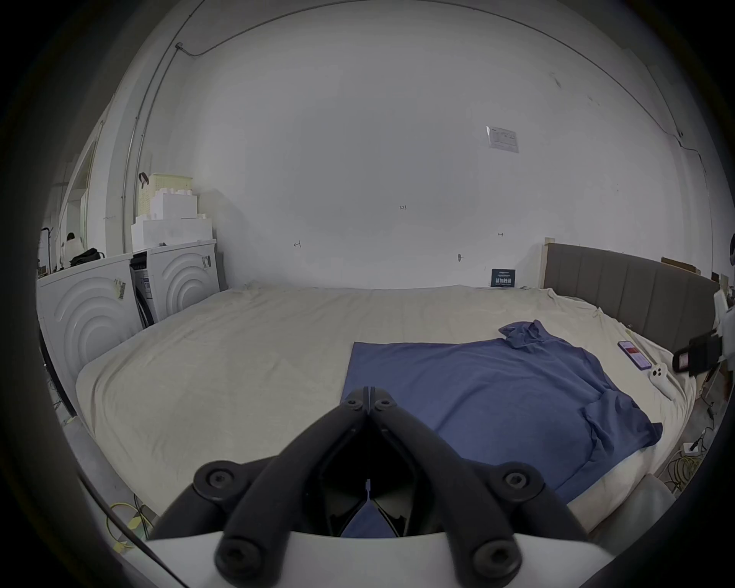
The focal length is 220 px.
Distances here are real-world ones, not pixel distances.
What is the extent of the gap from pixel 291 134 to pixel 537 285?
188.7 centimetres

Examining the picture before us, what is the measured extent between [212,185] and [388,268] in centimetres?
145.7

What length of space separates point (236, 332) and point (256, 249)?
2.854ft

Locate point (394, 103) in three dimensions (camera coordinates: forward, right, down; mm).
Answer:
(979, 160, -1165)

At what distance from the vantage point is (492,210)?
1.097 metres

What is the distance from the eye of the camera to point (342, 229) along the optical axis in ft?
4.026

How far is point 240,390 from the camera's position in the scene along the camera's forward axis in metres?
0.371

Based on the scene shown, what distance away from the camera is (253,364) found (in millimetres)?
463

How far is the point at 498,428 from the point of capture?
0.885ft

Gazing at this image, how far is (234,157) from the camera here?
1.157 meters

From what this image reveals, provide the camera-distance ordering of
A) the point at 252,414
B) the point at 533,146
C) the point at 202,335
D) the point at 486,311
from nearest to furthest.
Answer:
the point at 252,414 → the point at 202,335 → the point at 486,311 → the point at 533,146

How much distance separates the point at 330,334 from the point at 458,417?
42.8cm

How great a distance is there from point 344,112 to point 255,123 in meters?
0.659

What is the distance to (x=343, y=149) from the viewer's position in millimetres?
1099

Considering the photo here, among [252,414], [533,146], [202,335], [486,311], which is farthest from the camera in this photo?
[533,146]

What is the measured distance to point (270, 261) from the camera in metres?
1.325

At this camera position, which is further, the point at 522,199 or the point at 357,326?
the point at 522,199

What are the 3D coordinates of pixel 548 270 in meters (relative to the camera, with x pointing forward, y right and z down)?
(1.005, 1.084, -0.148)

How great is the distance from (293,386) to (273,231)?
114.9 centimetres

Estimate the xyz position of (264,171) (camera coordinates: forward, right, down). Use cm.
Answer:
(117.2, -67.9, -81.0)

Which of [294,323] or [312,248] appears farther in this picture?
[312,248]

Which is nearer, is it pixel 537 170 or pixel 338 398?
pixel 338 398

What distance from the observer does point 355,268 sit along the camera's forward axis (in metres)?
1.277
